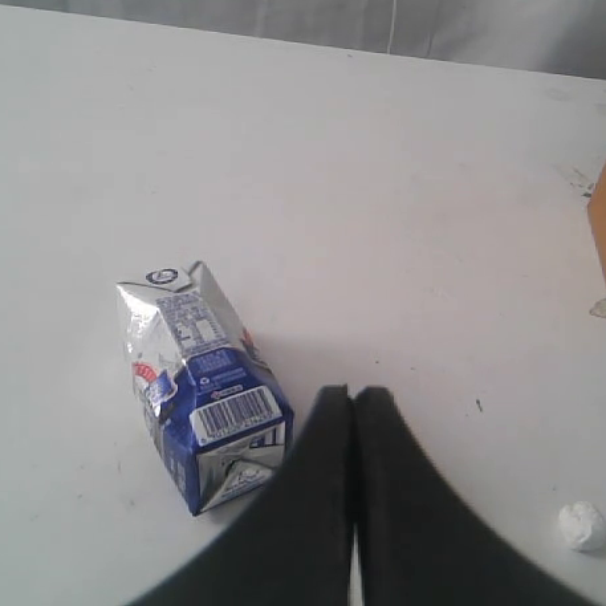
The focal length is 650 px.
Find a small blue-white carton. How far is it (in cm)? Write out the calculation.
Position in the image: (200, 395)
Endpoints: (141, 408), (257, 350)
Apparent size = √((257 − 141)² + (408 − 350)²) = 130 px
Real size ≈ 5.1 cm
Depth = focal length × real size ÷ apparent size = 650 × 5.1 ÷ 130 = 25.5 cm
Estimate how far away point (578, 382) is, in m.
0.348
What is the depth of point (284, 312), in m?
0.362
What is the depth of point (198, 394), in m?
0.248
